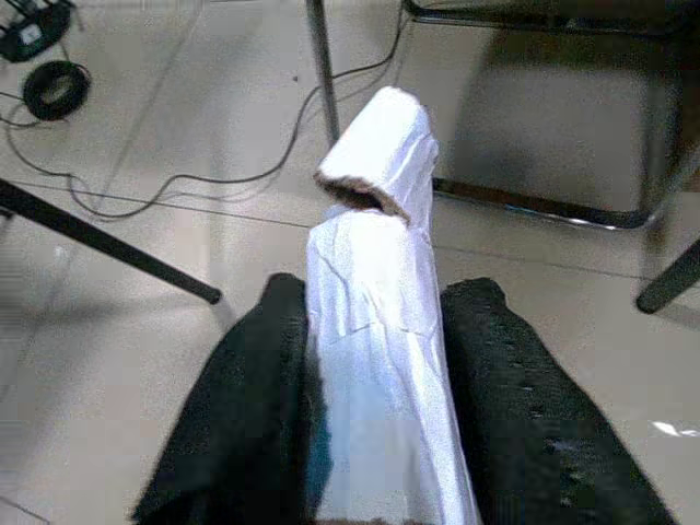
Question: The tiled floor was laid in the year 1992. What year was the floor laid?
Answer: The floor was laid in 1992.

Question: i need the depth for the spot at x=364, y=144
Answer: Around 0.08 m.

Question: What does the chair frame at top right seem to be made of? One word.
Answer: Metal

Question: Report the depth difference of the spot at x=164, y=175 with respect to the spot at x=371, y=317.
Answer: Around 0.81 m.

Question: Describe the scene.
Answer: A long, wrinkled white object with a bent end and rough brown edges sits between two dark gripper fingers. Below is a pale tiled floor with a winding black cable and a black ring-shaped item. Metal furniture legs and frames stand around the edges.

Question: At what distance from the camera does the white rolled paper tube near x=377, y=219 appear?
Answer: Around 0.08 m.

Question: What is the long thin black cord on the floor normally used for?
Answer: Carrying power or signals

